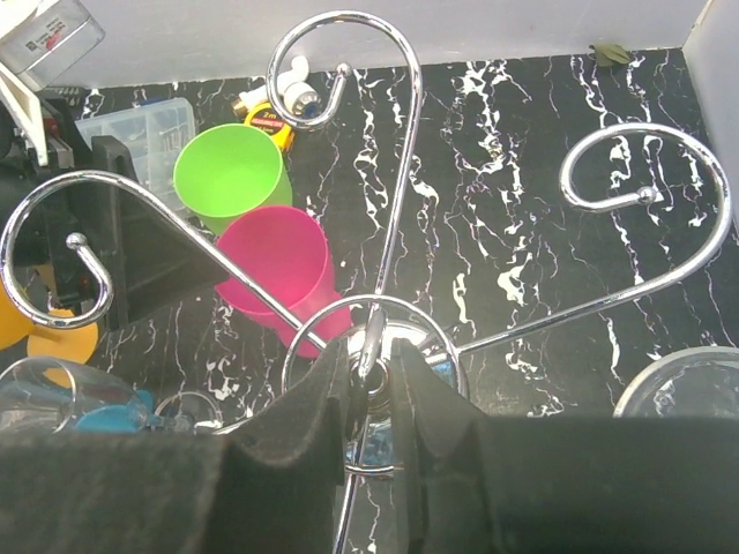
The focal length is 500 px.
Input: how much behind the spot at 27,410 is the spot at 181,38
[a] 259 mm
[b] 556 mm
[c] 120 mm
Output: a
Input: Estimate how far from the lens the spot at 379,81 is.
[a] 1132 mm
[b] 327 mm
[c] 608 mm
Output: c
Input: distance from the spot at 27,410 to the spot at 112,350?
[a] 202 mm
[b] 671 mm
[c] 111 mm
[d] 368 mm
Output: a
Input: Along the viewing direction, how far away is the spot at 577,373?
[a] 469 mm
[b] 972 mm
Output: a
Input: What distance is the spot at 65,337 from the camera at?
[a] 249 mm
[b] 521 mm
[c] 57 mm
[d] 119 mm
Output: b
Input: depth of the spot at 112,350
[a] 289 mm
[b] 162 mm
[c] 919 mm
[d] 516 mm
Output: d
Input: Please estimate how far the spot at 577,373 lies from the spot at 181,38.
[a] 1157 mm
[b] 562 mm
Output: b
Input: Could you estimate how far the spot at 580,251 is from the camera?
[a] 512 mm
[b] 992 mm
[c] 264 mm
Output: a
